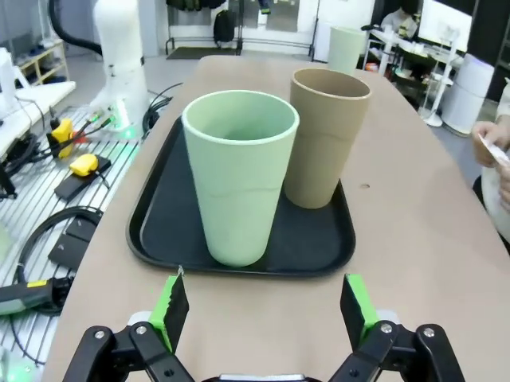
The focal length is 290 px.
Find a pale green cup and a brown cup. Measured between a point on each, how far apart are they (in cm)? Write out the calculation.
Pale green cup: pixel (240, 131), depth ≈ 25.8 cm
Brown cup: pixel (330, 99), depth ≈ 25.0 cm
Difference across the image ≈ 8.9 cm
Depth difference = 25.8 - 25.0 = 0.8 cm
Total distance = sqrt(difference across the image^2 + depth difference^2) = sqrt(8.9^2 + 0.8^2) = 8.9 cm
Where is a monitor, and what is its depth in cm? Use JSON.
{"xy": [440, 17], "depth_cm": 194.3}
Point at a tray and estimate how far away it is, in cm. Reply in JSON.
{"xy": [312, 242], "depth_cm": 32.3}
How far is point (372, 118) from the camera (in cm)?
57.2
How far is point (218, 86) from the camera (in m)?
0.641
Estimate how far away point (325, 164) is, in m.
0.307
